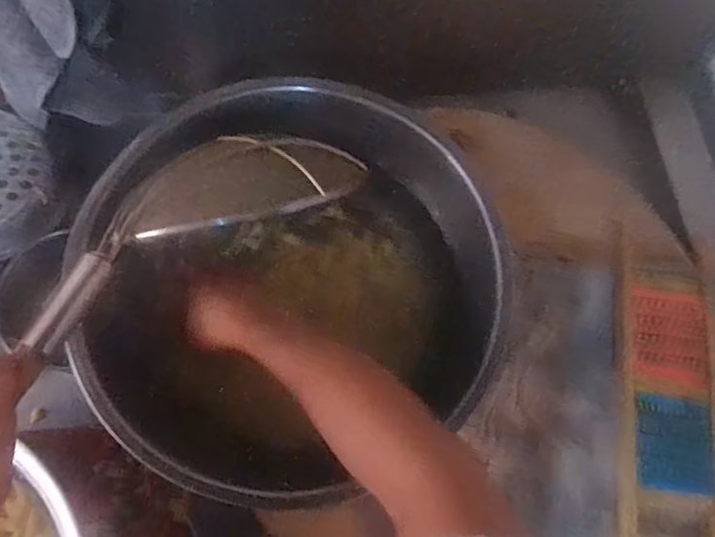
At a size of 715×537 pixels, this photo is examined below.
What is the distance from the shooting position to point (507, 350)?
1.880 ft

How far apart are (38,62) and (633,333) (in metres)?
0.661

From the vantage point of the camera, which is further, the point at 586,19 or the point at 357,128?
the point at 586,19

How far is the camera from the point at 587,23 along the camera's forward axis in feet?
2.321

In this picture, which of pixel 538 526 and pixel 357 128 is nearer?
pixel 538 526

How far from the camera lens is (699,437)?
0.558 meters

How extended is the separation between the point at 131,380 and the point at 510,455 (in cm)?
37.5

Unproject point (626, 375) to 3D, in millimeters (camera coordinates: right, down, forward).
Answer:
(268, 107, 576)

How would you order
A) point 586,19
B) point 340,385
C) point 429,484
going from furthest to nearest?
point 586,19 > point 340,385 > point 429,484

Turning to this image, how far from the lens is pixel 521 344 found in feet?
1.908

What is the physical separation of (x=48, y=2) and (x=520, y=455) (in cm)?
60.2

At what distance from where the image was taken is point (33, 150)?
0.634 m

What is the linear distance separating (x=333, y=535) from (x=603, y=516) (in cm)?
26.1

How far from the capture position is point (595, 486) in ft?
1.844

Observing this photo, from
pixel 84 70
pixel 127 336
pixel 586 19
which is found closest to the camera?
pixel 127 336

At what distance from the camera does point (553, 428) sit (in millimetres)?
567

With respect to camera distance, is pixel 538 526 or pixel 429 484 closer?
pixel 429 484

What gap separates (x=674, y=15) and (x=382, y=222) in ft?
1.442

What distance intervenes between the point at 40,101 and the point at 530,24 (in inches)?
22.75

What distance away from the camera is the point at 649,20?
70.3cm

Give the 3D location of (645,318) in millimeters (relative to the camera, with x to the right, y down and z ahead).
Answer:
(292, 51, 589)

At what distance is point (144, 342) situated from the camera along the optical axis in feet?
1.782

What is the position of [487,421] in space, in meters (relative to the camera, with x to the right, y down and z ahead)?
(0.126, 0.149, 0.556)
